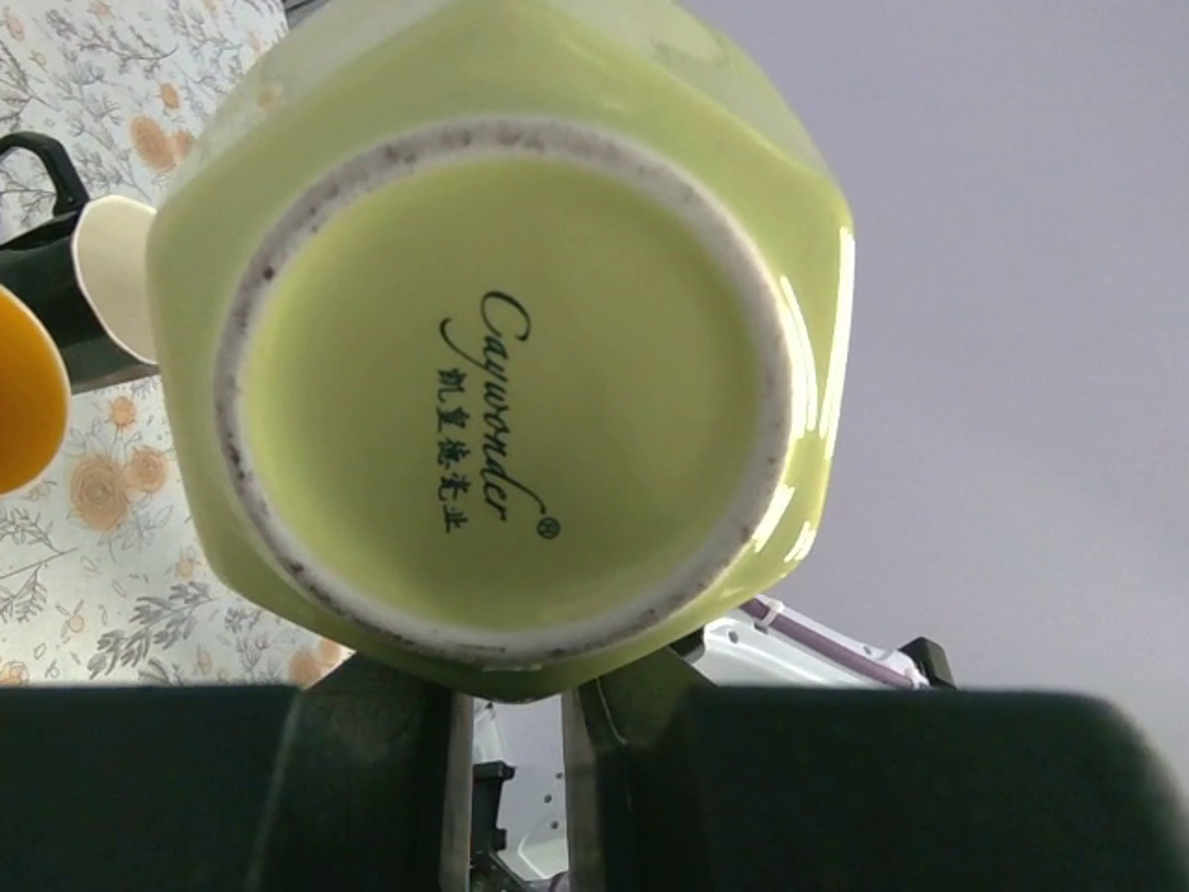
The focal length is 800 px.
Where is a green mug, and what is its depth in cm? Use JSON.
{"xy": [502, 249], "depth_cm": 7.1}
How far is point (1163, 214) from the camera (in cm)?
66.2
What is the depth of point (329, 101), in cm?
6.9
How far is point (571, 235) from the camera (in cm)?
7.0
